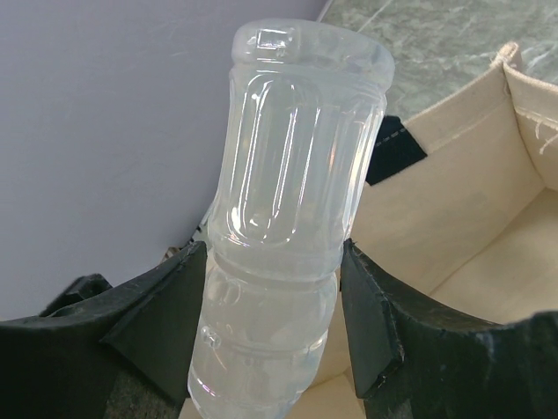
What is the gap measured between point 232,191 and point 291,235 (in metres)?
0.029

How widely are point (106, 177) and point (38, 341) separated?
557mm

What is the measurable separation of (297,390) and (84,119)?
0.481 metres

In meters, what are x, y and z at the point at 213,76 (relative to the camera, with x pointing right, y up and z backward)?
(-0.106, 0.216, -0.560)

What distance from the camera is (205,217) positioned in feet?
2.344

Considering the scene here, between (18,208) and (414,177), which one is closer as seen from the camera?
(414,177)

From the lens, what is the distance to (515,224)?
0.344m

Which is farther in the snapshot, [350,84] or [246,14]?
[246,14]

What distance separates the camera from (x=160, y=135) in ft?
1.846

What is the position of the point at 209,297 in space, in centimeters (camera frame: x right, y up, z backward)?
(-2.8, -3.5, -13.9)

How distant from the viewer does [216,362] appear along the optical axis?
141 mm

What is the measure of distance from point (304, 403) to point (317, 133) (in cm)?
32.7

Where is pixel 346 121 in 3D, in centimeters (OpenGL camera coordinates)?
(2.4, 3.2, -12.5)

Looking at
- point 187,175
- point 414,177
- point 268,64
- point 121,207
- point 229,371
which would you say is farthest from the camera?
point 187,175

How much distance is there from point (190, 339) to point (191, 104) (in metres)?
0.507

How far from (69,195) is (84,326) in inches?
21.64

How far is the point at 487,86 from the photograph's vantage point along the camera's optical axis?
15.5 cm

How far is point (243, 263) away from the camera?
0.135 m

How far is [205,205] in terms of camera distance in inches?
27.60

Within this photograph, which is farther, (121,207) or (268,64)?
(121,207)

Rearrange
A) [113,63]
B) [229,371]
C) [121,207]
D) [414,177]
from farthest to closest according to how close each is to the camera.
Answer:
[121,207]
[113,63]
[414,177]
[229,371]

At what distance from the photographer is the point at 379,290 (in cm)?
9.1

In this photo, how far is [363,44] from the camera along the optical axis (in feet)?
0.376
